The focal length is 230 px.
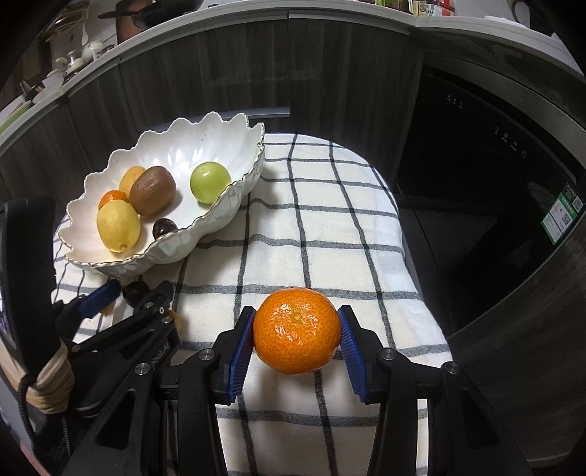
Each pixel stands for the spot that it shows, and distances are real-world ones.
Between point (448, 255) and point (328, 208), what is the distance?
471 mm

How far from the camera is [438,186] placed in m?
0.507

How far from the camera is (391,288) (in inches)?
7.44

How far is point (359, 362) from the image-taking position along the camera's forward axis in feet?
0.237

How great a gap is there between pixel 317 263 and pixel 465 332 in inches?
17.38

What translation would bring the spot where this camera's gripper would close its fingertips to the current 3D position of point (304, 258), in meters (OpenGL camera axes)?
(0.007, 0.030, -0.081)

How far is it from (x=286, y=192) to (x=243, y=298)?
0.472 ft

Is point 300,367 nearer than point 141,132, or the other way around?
point 300,367

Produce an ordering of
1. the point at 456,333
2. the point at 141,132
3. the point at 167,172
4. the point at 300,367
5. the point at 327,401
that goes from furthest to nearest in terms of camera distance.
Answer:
1. the point at 141,132
2. the point at 456,333
3. the point at 167,172
4. the point at 327,401
5. the point at 300,367

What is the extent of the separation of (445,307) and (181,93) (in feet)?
3.348

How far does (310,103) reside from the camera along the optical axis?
605 mm

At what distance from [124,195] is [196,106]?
559mm

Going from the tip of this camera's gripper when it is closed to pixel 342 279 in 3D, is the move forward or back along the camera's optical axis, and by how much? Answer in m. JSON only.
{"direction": "forward", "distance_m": 0.067}

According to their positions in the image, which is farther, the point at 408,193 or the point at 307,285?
the point at 408,193

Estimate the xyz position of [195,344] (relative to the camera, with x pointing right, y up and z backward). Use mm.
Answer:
(-82, -75, -160)

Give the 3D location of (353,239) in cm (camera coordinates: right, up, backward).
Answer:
(5.8, 1.3, -22.4)

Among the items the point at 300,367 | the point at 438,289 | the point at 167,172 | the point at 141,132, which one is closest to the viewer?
the point at 300,367

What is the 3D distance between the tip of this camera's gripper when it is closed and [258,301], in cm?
6.4

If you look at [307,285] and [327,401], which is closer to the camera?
[327,401]

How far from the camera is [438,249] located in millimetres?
564

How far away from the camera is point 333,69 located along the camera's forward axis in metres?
0.505

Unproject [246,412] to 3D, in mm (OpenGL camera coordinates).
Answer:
(-35, -114, -128)

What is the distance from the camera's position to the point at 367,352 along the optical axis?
7.7 cm

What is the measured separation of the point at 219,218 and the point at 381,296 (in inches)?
6.02

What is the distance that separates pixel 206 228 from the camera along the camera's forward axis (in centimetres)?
17.6

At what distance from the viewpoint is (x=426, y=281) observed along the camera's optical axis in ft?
1.782

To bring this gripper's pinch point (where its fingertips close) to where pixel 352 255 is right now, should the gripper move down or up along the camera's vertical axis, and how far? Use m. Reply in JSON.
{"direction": "up", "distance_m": 0.033}
